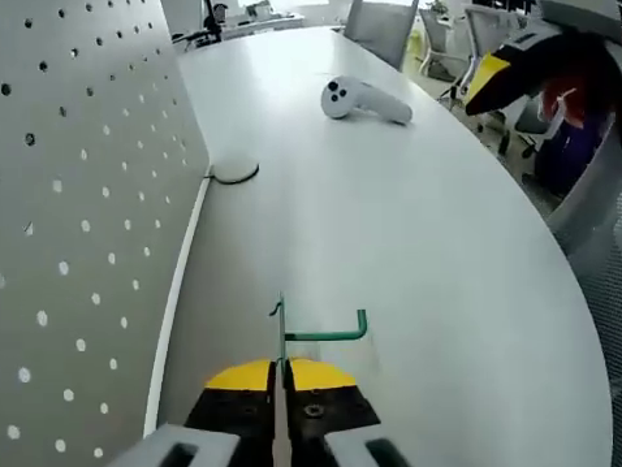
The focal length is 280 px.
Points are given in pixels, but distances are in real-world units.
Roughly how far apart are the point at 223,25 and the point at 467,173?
3785 mm

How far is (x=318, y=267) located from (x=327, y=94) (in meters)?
0.272

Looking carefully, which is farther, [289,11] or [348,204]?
[289,11]

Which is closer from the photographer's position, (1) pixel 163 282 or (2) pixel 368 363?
(2) pixel 368 363

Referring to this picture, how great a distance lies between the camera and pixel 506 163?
131.3 cm

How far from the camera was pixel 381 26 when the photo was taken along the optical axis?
0.776 m

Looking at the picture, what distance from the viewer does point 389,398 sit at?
0.136 metres

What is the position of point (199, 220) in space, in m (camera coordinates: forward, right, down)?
(0.247, -0.105, -0.012)

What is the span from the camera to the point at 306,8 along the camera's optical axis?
3.855m

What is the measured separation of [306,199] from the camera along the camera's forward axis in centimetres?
25.4

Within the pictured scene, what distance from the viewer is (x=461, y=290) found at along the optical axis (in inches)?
7.02

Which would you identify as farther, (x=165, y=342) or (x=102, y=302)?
(x=165, y=342)

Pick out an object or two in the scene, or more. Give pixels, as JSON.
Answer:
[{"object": "green hook", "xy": [305, 333]}]

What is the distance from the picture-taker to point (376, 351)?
0.157m

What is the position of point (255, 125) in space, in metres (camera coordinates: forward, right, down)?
(0.372, -0.077, -0.157)

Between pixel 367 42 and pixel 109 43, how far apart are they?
3.422 ft

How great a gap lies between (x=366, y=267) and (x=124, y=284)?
162mm

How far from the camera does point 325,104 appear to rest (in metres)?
0.363
